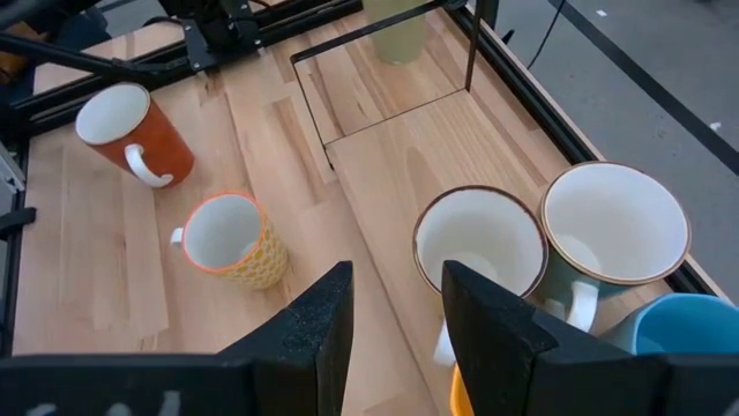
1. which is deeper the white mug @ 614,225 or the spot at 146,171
the spot at 146,171
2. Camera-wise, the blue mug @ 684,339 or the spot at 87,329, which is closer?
the blue mug @ 684,339
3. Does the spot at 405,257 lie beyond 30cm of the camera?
yes
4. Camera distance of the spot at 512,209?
27.8cm
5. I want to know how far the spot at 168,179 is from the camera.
50.6cm
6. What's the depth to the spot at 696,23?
164.9cm
